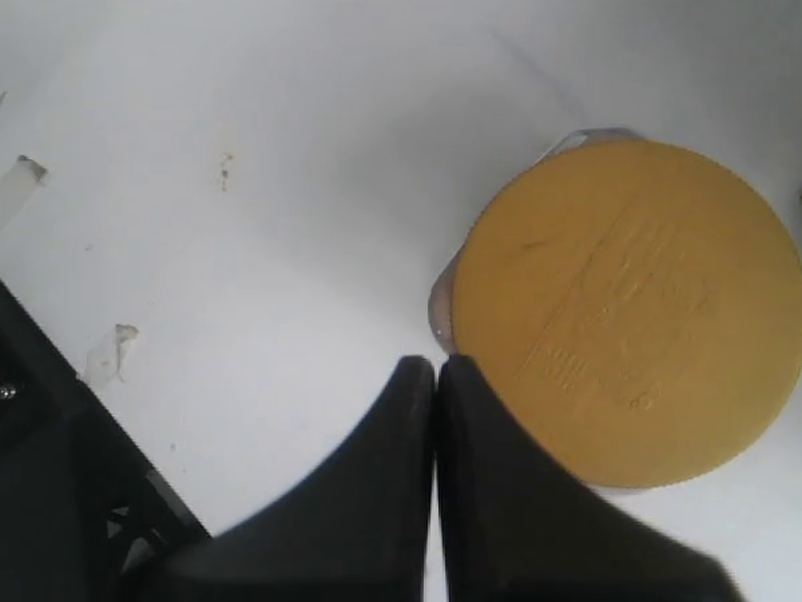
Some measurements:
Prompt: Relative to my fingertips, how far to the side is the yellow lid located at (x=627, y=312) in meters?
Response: right: 0.053

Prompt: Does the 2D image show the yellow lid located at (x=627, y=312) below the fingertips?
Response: no

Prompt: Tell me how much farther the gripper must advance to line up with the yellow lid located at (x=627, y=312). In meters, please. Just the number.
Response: 0.059

